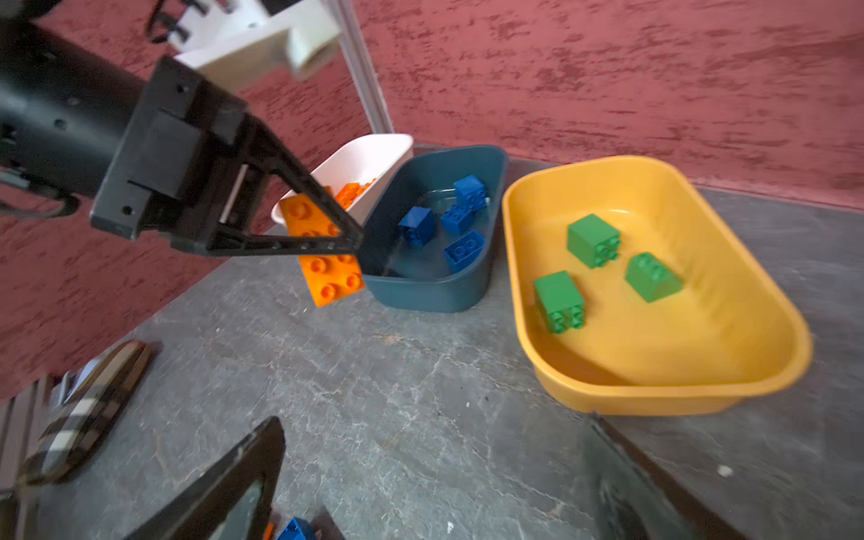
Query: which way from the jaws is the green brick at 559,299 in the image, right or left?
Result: Right
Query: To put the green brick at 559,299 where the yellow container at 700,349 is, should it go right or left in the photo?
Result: Right
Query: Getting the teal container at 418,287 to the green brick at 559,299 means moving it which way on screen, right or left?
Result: Right
